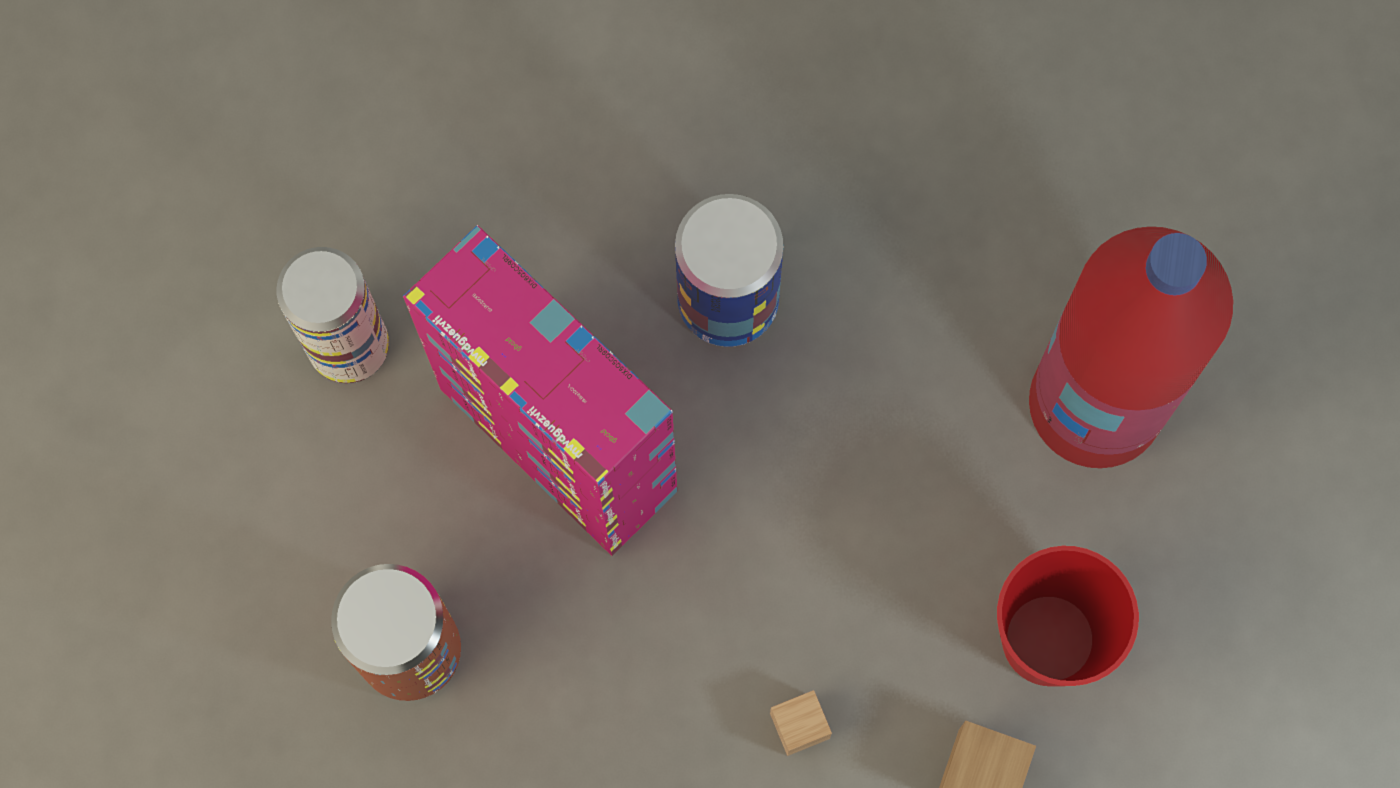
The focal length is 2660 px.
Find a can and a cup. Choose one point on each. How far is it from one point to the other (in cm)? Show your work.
Can: at (333, 314), depth ≈ 159.7 cm
Cup: at (1066, 617), depth ≈ 168.1 cm
Gap in the image plane ≈ 48.9 cm
Depth gap = 168.1 − 159.7 = 8.4 cm
Distance = √(gap in the image plane² + depth gap²) = √(48.9² + 8.4²) = 49.6 cm
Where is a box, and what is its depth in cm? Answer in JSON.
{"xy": [545, 389], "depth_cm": 149.9}
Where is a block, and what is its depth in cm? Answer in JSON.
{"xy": [800, 723], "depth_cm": 164.1}
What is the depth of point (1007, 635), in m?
1.68
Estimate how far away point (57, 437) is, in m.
1.72
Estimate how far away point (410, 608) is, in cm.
156.5
